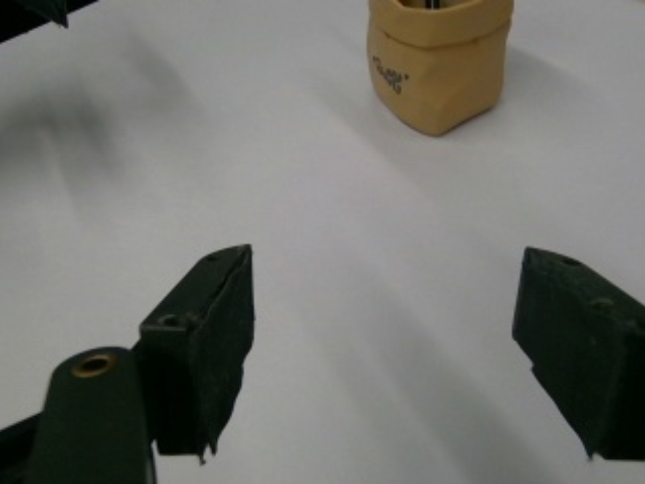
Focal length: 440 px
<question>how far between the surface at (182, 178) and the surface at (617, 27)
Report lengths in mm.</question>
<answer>roughly 306 millimetres</answer>
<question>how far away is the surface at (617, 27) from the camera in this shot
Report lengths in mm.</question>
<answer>roughly 280 millimetres</answer>
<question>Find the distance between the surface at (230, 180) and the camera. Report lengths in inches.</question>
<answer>roughly 11.0 inches</answer>
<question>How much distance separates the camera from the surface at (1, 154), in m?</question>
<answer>roughly 0.362 metres</answer>
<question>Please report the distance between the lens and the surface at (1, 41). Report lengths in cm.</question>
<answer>roughly 51.5 centimetres</answer>
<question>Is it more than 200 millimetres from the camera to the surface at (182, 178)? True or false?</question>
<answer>true</answer>
